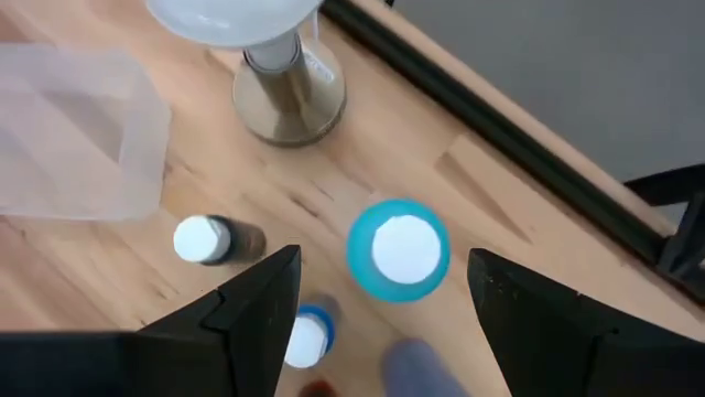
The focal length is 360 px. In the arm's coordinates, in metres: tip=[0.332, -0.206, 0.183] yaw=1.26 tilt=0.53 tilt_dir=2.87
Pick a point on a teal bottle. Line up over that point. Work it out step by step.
Teal bottle: pixel (399, 248)
Spot straight below the gripper: (381, 261)
Error right in the image ≈ 0.007 m
Error up in the image ≈ 0.005 m
Image right, in the arm's axes = (cos(yaw), sin(yaw)) = (cos(1.26), sin(1.26)) = (0.306, 0.952)
Image up, in the arm's axes = (-sin(yaw), cos(yaw)) = (-0.952, 0.306)
Move = error right × image right + error up × image up = 0.007 × (0.306, 0.952) + 0.005 × (-0.952, 0.306) = (-0.003, 0.008) m
New position = tip + move = (0.332, -0.206) + (-0.003, 0.008) = (0.329, -0.198) m
Length of the move = √((-0.003)² + 0.008²) = 0.009 m
Lined up before the move (within 0.02 m)? 0.009 < 0.02, so yes
